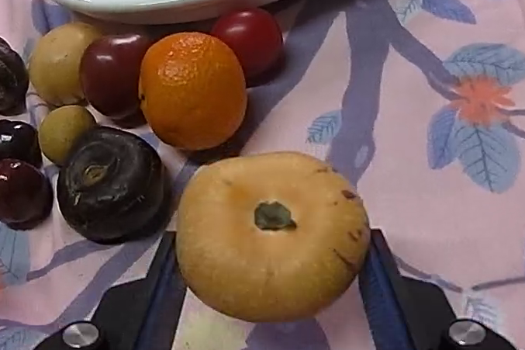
- the yellow-orange round fruit seen at (271, 233) span across: 4.4 cm
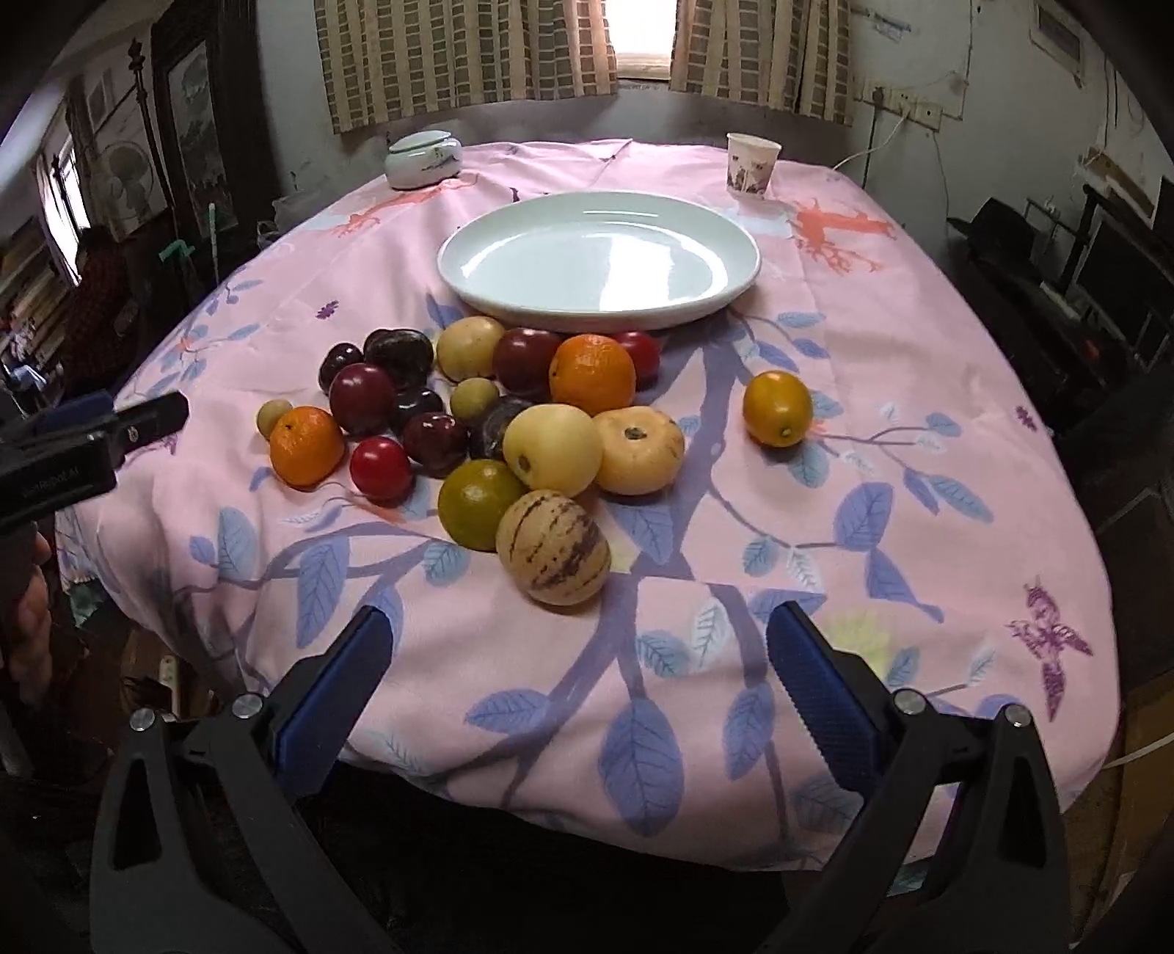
- the striped melon span across: 3.2 cm
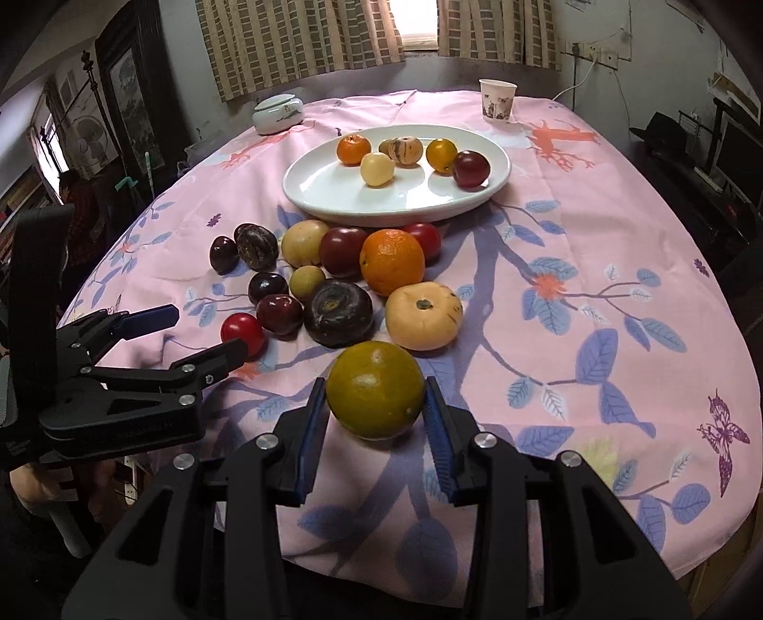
- the pale yellow fruit seen at (425, 313) span across: 4.5 cm
